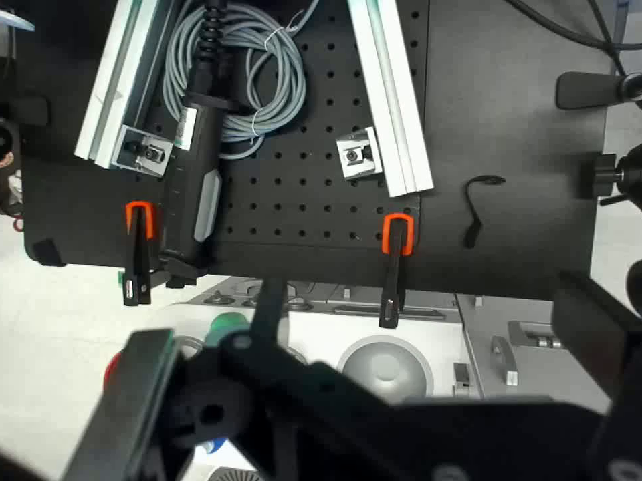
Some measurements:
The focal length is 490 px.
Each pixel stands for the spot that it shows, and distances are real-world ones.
the point at (12, 247) ↔ the point at (576, 144) distance: 154 centimetres
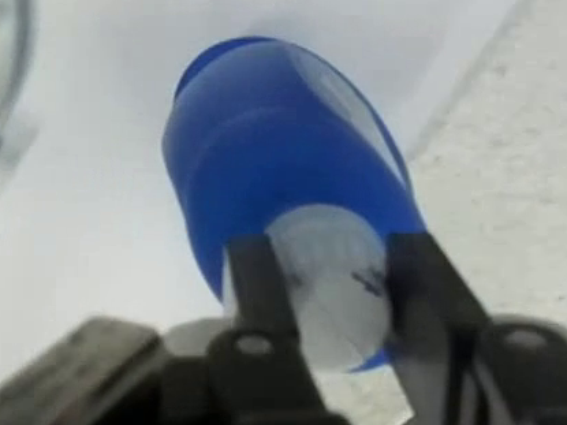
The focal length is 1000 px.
the point at (391, 119) ↔ the point at (74, 170) distance: 10 centimetres
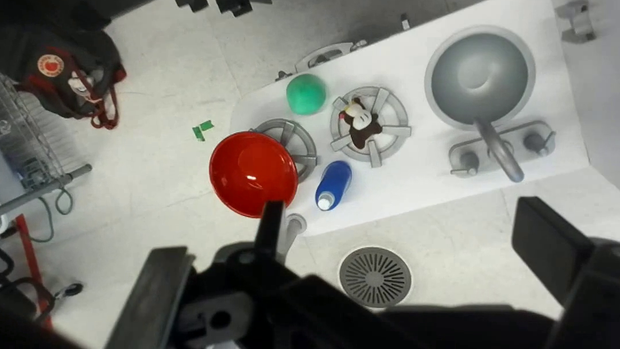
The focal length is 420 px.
the point at (105, 258) ↔ the point at (571, 66) distance: 160 centimetres
